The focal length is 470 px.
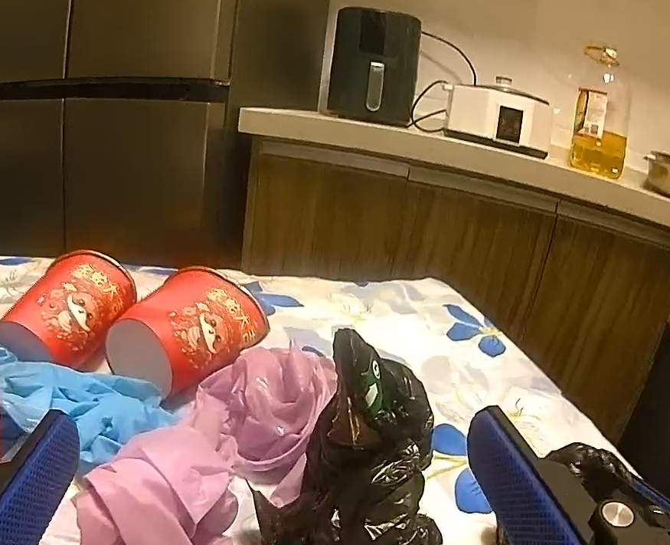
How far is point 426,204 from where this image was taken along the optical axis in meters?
0.86

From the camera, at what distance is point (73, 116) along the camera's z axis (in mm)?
829

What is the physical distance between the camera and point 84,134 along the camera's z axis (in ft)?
2.74

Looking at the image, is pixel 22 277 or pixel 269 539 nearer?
pixel 269 539

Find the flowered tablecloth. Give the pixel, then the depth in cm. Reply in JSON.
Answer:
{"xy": [475, 337], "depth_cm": 44.0}

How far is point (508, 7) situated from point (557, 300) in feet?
2.88

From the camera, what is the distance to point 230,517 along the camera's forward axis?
0.16 meters

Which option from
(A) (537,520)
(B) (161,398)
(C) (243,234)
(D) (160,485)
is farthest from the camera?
(C) (243,234)

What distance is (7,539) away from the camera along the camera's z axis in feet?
0.20

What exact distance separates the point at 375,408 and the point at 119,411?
0.393 ft

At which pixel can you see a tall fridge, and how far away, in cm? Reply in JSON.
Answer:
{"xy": [123, 15], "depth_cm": 73.8}

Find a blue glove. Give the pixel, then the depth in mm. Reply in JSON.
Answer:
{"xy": [77, 406], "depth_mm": 179}

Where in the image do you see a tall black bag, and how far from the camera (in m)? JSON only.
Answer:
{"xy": [353, 475], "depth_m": 0.140}

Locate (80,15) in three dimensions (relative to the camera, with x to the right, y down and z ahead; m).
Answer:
(-0.497, -0.531, 0.756)

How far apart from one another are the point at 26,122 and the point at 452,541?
1.11 metres

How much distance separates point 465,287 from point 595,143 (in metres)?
0.56

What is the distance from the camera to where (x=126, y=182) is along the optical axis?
0.85m

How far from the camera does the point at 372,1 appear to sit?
124.7cm

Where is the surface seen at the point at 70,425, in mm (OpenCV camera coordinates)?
(-62, 36, 95)

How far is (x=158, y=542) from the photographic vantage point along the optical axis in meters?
0.13
